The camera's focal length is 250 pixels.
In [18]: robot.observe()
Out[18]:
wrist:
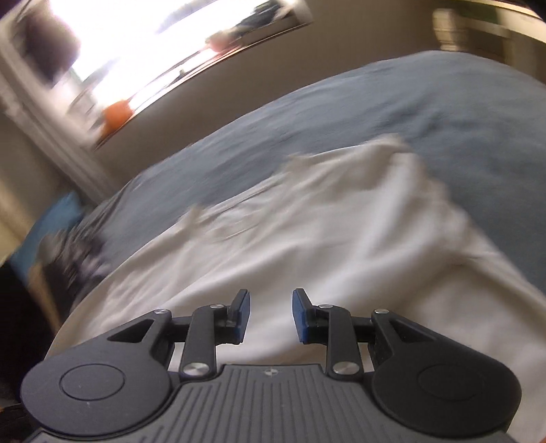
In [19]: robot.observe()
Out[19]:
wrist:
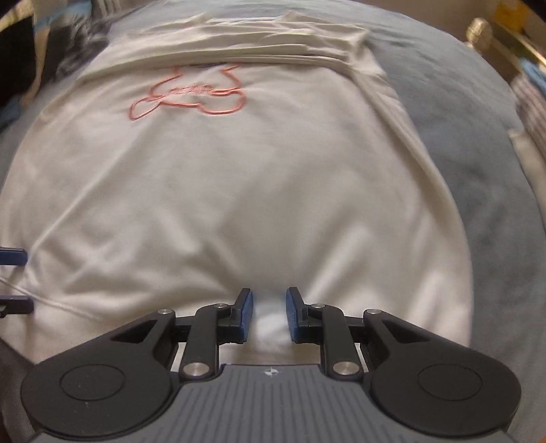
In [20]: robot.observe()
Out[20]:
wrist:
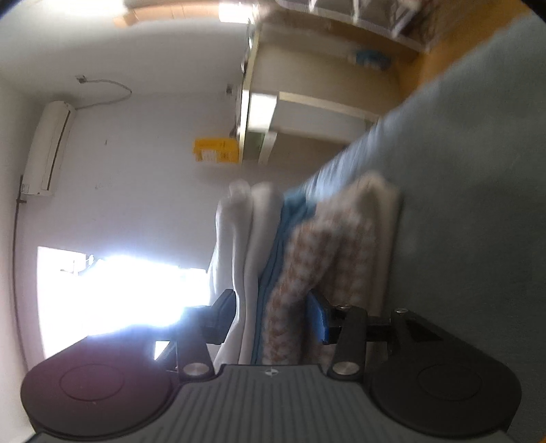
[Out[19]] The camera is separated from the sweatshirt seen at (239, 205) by 19 cm.
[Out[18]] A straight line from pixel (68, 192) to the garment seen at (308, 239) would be 144 cm long.
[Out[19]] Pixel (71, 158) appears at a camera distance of 22 cm.
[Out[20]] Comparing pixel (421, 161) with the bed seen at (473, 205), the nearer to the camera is the bed seen at (473, 205).
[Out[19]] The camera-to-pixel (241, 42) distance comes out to 30 cm.
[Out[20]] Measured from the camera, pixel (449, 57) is 61 cm away.
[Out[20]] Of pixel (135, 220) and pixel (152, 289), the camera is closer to pixel (135, 220).
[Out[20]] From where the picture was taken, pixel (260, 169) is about 166 cm away.
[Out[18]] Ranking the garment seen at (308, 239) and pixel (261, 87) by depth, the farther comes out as pixel (261, 87).
